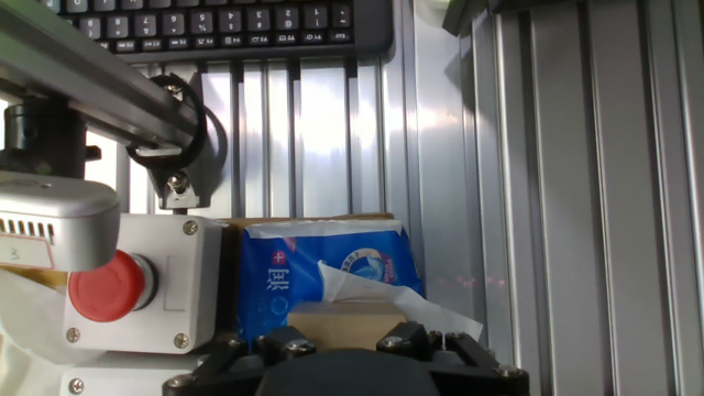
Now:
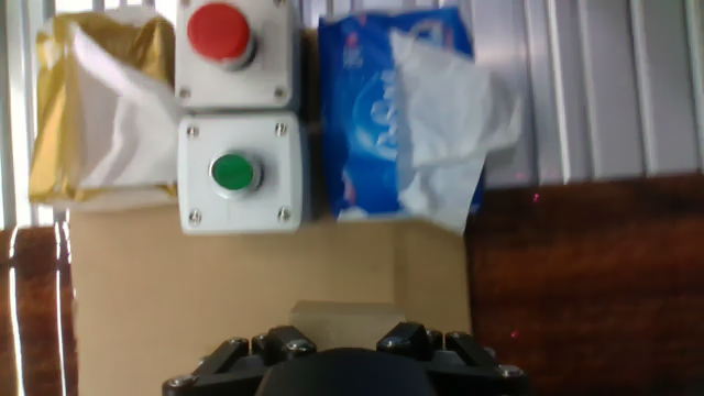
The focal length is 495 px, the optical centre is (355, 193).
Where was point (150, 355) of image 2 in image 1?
out of view
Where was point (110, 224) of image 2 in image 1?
out of view
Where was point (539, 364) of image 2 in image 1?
out of view
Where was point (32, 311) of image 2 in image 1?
out of view
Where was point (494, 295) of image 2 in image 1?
out of view
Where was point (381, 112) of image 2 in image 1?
hidden
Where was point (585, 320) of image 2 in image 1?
out of view
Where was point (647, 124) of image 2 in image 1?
[612, 353]
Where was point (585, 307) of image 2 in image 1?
out of view
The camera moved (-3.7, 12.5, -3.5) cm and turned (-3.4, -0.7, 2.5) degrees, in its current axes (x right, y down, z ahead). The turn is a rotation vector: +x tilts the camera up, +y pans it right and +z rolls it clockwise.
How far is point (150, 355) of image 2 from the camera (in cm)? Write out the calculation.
Same point in image 1: out of view, so can't triangulate
Estimated depth ≈ 36.7 cm
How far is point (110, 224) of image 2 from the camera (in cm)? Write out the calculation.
Same point in image 1: out of view, so can't triangulate
Estimated depth ≈ 37.0 cm
